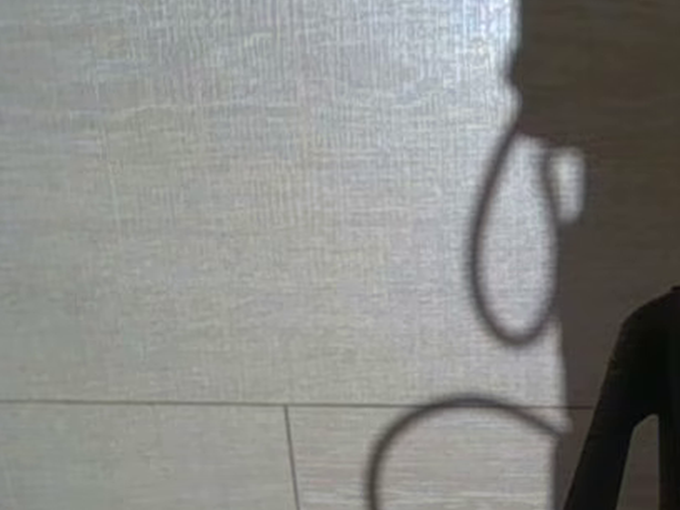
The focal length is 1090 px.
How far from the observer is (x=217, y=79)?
45.5cm

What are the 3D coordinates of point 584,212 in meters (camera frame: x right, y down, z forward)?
(0.099, -0.018, 0.434)

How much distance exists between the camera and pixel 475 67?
429 millimetres

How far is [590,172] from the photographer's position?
428mm

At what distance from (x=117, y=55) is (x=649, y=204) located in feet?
0.706

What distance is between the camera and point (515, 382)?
46.1 cm

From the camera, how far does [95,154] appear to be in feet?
1.563

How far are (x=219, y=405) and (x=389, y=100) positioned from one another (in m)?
0.157

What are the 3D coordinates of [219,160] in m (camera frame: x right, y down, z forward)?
(-0.045, -0.036, 0.464)

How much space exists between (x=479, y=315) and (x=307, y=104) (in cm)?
10.9

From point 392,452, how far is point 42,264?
16.6 cm

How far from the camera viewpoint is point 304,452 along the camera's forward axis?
1.623 ft

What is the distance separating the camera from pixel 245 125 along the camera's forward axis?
1.501 feet

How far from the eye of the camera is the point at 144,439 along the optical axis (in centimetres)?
51.2

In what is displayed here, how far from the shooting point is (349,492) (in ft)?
1.625

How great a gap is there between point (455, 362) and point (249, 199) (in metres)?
0.108

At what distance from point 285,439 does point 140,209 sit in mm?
115

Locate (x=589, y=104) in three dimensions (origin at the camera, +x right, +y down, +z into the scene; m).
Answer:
(0.097, -0.059, 0.421)
